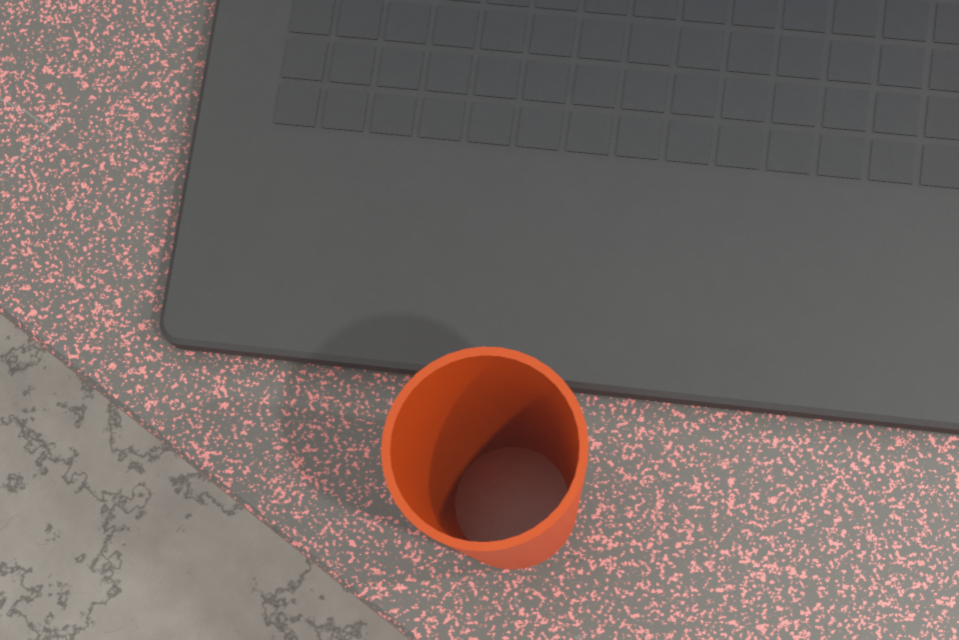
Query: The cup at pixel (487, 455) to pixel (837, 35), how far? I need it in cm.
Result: 20.8
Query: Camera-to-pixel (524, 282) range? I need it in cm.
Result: 88.2
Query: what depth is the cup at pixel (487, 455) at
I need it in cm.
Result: 87.4
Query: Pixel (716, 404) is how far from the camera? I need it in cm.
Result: 86.6
